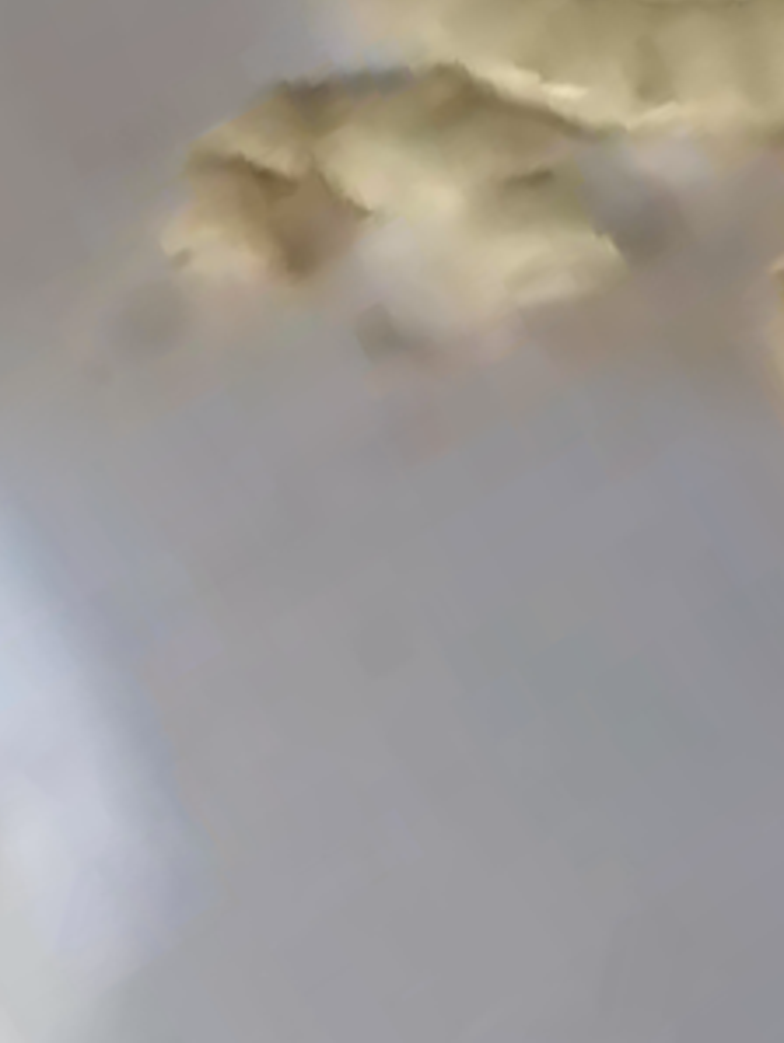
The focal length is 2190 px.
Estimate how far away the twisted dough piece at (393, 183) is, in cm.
83.4
